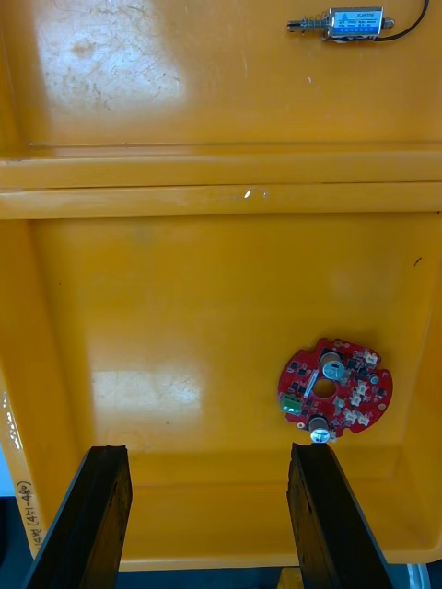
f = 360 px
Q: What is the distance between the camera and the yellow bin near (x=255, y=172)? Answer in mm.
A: Around 183 millimeters.
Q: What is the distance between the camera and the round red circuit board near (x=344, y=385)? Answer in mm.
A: Around 292 millimeters.
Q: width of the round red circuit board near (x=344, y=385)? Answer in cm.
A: Around 9.2 centimeters.
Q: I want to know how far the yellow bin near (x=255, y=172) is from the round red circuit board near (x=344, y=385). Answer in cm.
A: Around 19.6 centimeters.
